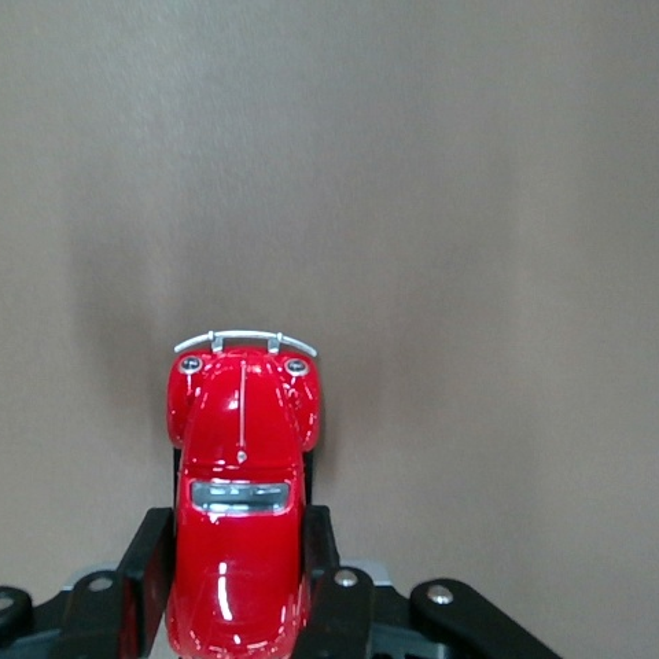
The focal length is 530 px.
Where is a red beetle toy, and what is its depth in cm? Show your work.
Position in the image: (242, 401)
Opposite edges: (175, 494), (307, 495)
Size in pixels = sqrt((307 - 175)^2 + (495 - 494)^2) = 132 px
Real size ≈ 3.5 cm
Distance = focal length * real size / size in pixels = 530 * 3.5 / 132 = 14.1 cm
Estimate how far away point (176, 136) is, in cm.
16.1
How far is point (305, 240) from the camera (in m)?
0.165
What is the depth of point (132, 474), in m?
0.171
